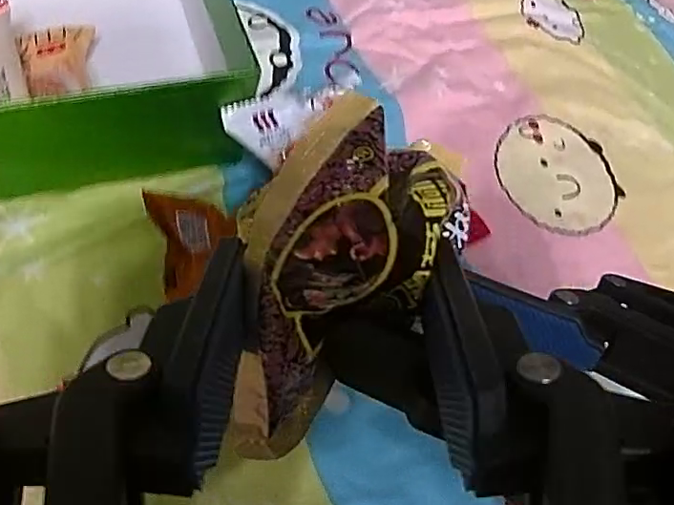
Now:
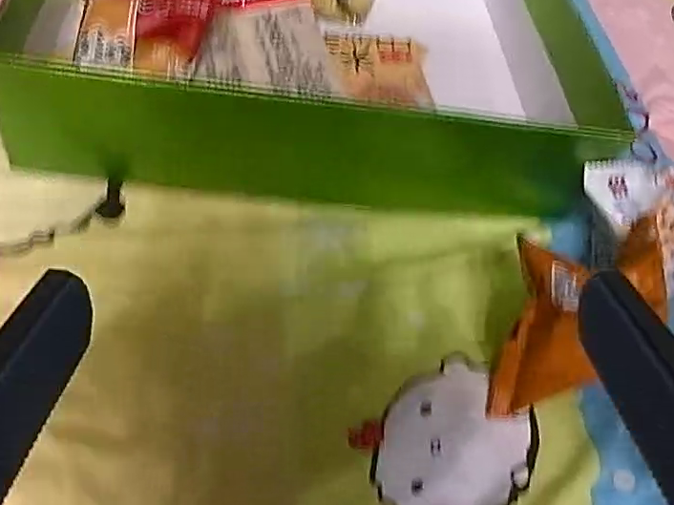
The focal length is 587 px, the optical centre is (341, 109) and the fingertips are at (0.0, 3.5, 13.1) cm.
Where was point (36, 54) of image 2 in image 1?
out of view
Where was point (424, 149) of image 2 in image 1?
[88, 129]
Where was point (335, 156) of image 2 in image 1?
[14, 153]
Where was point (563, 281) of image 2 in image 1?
[192, 225]
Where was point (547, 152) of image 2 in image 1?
[196, 104]
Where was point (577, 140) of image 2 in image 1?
[214, 88]
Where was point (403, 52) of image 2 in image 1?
[58, 41]
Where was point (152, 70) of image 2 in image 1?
out of view
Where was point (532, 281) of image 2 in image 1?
[166, 229]
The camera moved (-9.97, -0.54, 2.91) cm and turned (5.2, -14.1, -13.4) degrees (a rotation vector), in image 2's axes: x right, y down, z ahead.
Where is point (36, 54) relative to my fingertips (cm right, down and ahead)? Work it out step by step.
Match in image 1: out of view, so can't triangulate
Depth ≈ 23.7 cm
Right of the camera ≈ -13.7 cm
Down from the camera ≈ -2.4 cm
Offset = (right, down, depth) − fingertips = (-13.7, -2.4, 23.7) − (0.0, 3.5, 13.1) = (-13.7, -5.9, 10.6) cm
Between the fingers? no
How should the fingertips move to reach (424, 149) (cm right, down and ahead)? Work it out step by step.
Match in image 1: (88, 129)
Lens distortion: too large to triangulate
Depth ≈ 22.8 cm
Right of the camera = (x − centre x) × depth / focal length = (424 − 341) × 22.8 / 587 = 3.2 cm
Down from the camera = (y − centre y) × depth / focal length = (149 − 109) × 22.8 / 587 = 1.6 cm
Offset = (right, down, depth) − fingertips = (3.2, 1.6, 22.8) − (0.0, 3.5, 13.1) = (3.2, -1.9, 9.7) cm
Between the fingers? no
